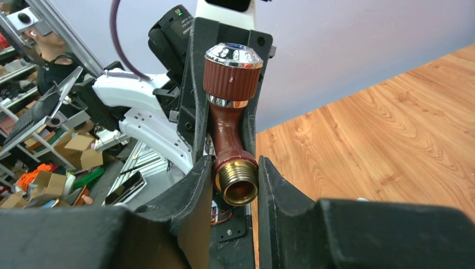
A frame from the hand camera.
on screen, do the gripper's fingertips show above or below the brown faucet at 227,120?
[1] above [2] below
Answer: [2] below
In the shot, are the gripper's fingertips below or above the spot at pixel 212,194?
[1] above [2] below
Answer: [1] above
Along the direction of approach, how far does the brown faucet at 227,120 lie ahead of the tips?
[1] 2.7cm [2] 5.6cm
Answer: [1] 2.7cm
